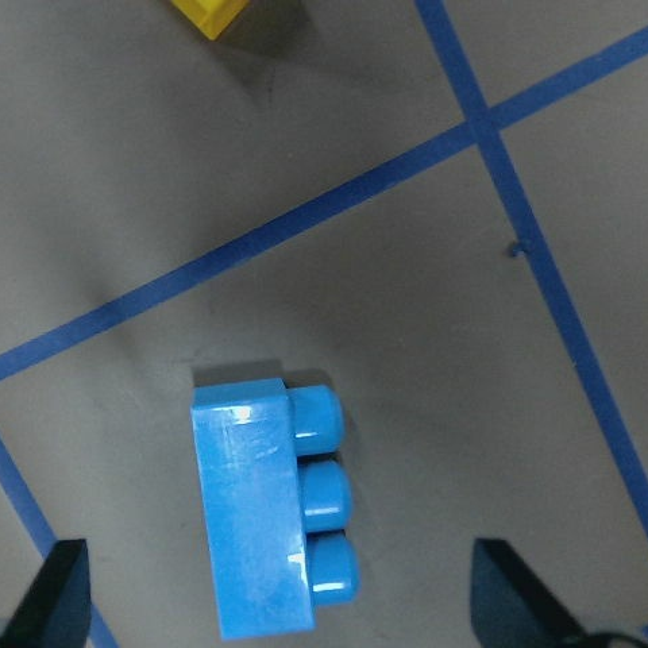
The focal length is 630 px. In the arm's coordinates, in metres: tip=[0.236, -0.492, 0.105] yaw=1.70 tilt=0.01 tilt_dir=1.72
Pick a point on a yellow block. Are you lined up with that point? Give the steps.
Yellow block: pixel (212, 23)
Where the gripper would land: (268, 460)
Gap right in the picture: about -0.017 m
Gap up in the picture: about 0.158 m
Picture right, in the arm's axes = (cos(yaw), sin(yaw)) = (cos(1.70), sin(1.70)) = (-0.129, 0.992)
Picture up, in the arm's axes = (-sin(yaw), cos(yaw)) = (-0.992, -0.129)
Move = gap right * picture right + gap up * picture up = -0.017 * (-0.129, 0.992) + 0.158 * (-0.992, -0.129) = (-0.155, -0.037) m
New position = tip + move = (0.236, -0.492) + (-0.155, -0.037) = (0.081, -0.529) m
Length of the move = sqrt((-0.155)^2 + (-0.037)^2) = 0.159 m
Lined up (within 0.02 m)? 0.159 >= 0.02, so no
